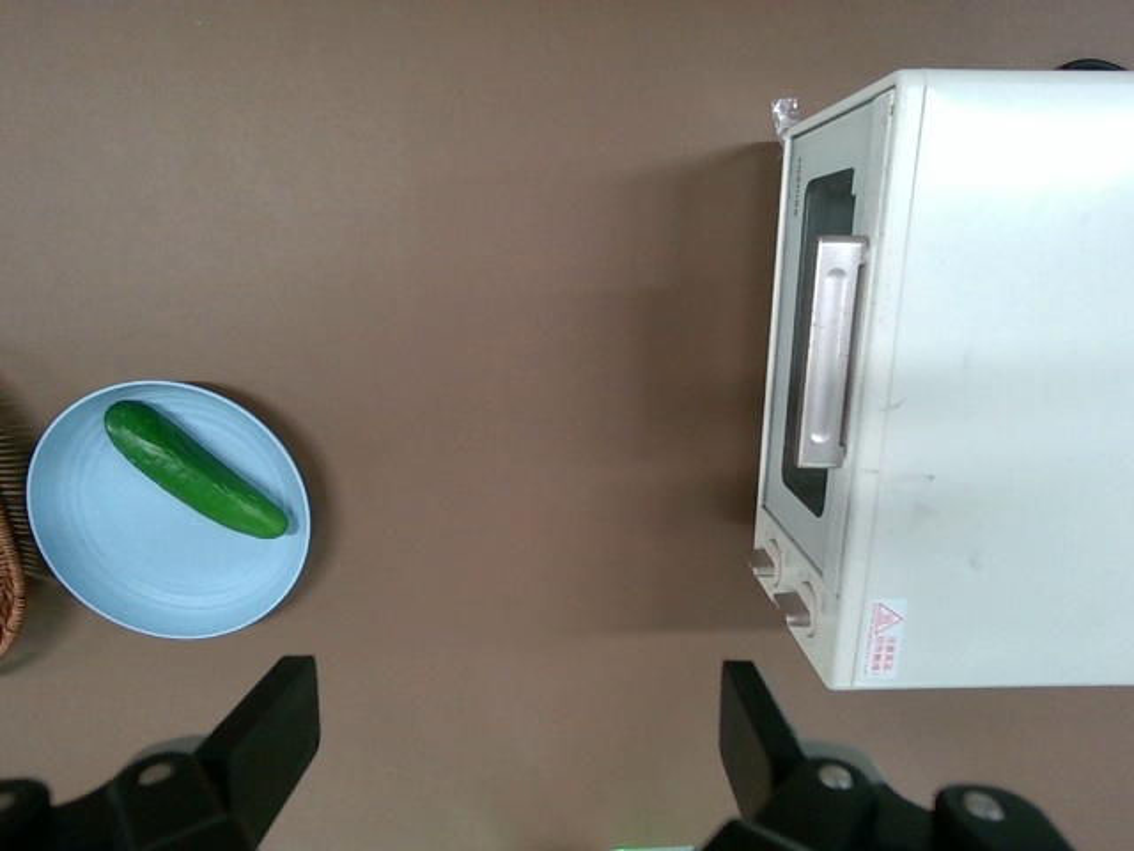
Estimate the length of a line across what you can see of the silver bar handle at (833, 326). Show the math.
Real size ≈ 13.2 cm
Edge pixels: (818, 467), (843, 236)
Size in pixels = √((843 − 818)² + (467 − 236)²) = 232 px
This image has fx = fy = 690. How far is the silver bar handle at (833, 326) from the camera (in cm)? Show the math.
Distance = focal length × real size / size in pixels = 690 × 13.2 / 232 = 39.3 cm
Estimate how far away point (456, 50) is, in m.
0.513
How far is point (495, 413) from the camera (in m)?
0.580
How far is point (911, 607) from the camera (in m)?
0.409
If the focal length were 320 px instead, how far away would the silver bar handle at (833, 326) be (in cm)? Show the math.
Distance = focal length × real size / size in pixels = 320 × 13.2 / 232 = 18.2 cm
